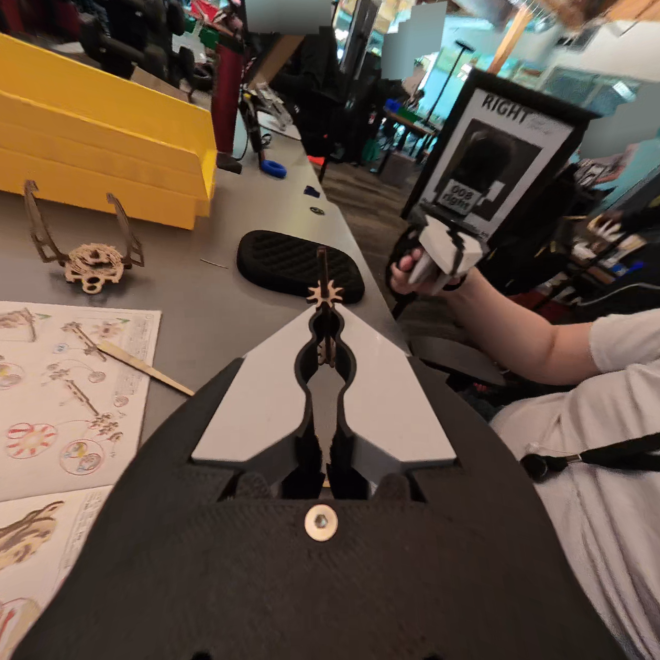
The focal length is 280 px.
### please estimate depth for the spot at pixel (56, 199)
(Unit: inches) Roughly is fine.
13 in

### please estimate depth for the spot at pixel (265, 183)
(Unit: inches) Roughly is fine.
23 in

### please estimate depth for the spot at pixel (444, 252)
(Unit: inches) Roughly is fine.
9 in

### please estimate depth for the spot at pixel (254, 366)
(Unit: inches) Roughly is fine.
4 in

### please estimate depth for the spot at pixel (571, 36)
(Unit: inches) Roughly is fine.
194 in

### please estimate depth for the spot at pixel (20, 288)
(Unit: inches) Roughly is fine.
9 in

